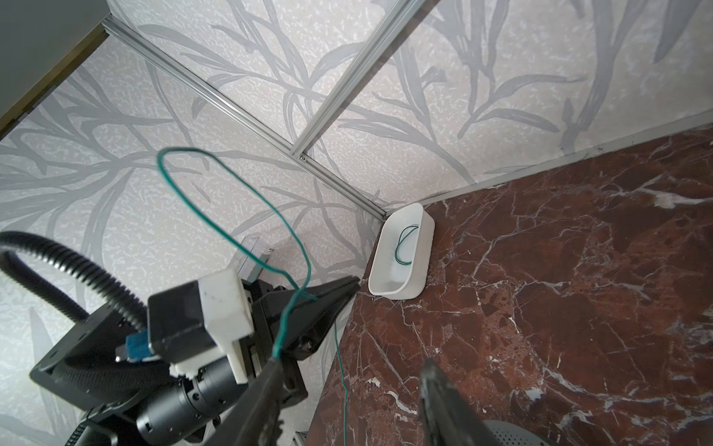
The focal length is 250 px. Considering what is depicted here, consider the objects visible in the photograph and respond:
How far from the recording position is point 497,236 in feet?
1.705

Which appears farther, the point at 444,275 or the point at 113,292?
the point at 444,275

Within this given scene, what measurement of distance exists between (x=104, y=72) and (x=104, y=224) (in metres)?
0.373

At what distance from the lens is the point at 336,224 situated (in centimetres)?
91.8

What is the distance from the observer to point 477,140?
559mm

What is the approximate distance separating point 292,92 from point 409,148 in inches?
12.96

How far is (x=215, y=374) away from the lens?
197mm

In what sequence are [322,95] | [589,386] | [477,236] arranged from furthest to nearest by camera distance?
1. [322,95]
2. [477,236]
3. [589,386]

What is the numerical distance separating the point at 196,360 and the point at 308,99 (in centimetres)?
62.0

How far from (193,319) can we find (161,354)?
0.070 feet

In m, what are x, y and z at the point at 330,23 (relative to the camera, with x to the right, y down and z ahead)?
(-0.049, -0.340, 0.460)

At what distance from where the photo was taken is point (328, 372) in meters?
0.830

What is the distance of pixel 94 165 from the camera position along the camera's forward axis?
60.2 centimetres

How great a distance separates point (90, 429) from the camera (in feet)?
0.632

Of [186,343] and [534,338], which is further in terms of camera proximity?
[534,338]

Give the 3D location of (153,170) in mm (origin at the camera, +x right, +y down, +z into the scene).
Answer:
(-551, -134, 662)

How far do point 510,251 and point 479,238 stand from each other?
0.076 metres

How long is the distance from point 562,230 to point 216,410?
52.3cm

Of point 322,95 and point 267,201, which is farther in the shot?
point 267,201

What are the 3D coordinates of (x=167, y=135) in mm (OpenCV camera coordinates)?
(-531, -230, 688)

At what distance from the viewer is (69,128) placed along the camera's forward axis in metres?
0.587

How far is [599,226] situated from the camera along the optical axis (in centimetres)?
38.8

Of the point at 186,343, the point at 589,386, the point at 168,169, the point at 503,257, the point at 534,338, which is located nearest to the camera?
the point at 186,343
